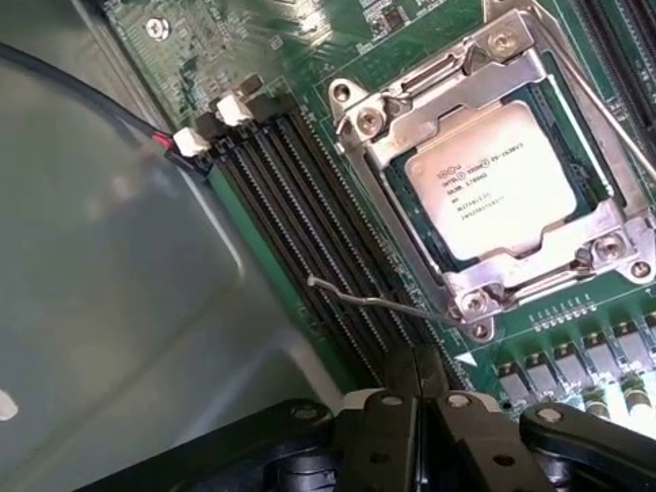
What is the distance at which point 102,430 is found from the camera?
134 millimetres

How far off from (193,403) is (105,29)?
134 mm

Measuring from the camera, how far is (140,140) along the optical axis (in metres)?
0.19

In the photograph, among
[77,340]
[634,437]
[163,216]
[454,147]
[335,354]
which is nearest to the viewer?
[634,437]

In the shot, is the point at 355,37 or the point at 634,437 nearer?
the point at 634,437

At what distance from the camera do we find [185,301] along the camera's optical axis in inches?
6.85

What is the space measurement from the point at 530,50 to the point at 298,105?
7.7 centimetres

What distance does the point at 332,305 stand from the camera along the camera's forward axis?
203mm

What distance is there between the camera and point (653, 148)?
0.14 meters

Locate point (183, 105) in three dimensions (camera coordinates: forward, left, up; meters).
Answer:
(0.196, 0.052, 0.051)

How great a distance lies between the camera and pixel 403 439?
95 mm

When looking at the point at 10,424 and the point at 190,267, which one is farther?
the point at 190,267

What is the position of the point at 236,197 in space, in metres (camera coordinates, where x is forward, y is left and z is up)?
(0.197, 0.033, 0.018)

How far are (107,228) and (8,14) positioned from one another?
0.07m

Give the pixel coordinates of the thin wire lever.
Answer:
(365, 300)

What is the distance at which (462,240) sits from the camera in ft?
0.56

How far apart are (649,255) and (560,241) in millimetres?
28

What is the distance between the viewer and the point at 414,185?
0.17m

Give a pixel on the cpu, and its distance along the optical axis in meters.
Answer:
(496, 185), 0.160 meters
